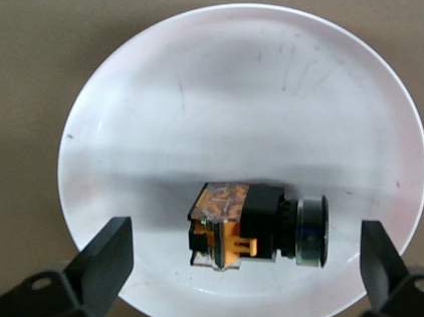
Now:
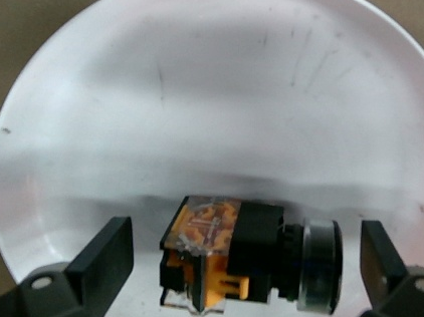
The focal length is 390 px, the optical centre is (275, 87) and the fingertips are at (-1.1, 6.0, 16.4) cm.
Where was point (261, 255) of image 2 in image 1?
[265, 221]
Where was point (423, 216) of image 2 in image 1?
[398, 190]
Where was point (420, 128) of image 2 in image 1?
[389, 119]
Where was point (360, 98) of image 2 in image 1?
[338, 97]
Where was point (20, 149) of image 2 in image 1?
[80, 150]
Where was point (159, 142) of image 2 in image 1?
[183, 139]
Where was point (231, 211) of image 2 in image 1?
[242, 192]
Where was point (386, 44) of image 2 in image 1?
[354, 53]
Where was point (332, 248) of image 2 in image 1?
[319, 215]
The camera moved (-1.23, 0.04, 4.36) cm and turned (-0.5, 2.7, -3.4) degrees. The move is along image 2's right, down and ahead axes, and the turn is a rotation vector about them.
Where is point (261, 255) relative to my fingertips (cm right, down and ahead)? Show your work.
Match in image 1: (265, 221)
Lens distortion: small
Without the rotation = (265, 221) rotated by (0.5, -2.7, 3.4) degrees = (239, 216)
Disparity in y = 216 - 255 = -39 px
Pixels from centre = 216 - 87 = 129 px
Depth = (focal length · move down - pixels from centre · move ahead) / disparity = (390 · 0.04 - 129 · 4.36) / (-39) = (15.6 - 562.44) / (-39) = -546.84 / (-39) = 14.0 cm
Right of the camera = (x - centre x) · depth / focal length = (261 - 275) · 14.0 / 390 = -0.5 cm
Down from the camera = (y - centre y) · depth / focal length = (255 - 87) · 14.0 / 390 = 6.0 cm
From the fingertips = (right, down, depth) - fingertips = (-0.5, 6.0, 14.0) - (-1.1, 6.0, 16.4) = (0.6, 0.0, -2.4) cm
If I closed now, would that point be between the fingertips? yes
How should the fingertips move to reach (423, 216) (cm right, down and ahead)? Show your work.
Match in image 1: (398, 190)
Lens distortion: small
Without the rotation = (398, 190) rotated by (0.5, -2.7, 3.4) degrees = (372, 191)
Disparity in x = 372 - 423 = -51 px
Pixels from centre = 372 - 275 = 97 px
Depth = (focal length · move right - pixels from centre · move ahead) / disparity = (390 · (-1.23) - 97 · 4.36) / (-51) = (-479.7 - 422.92) / (-51) = -902.62 / (-51) = 17.7 cm
Right of the camera = (x - centre x) · depth / focal length = (423 - 275) · 17.7 / 390 = 6.7 cm
Down from the camera = (y - centre y) · depth / focal length = (216 - 87) · 17.7 / 390 = 5.9 cm
From the fingertips = (right, down, depth) - fingertips = (6.7, 5.9, 17.7) - (-1.1, 6.0, 16.4) = (7.8, -0.1, 1.3) cm
If I closed now, would that point be between the fingertips? no
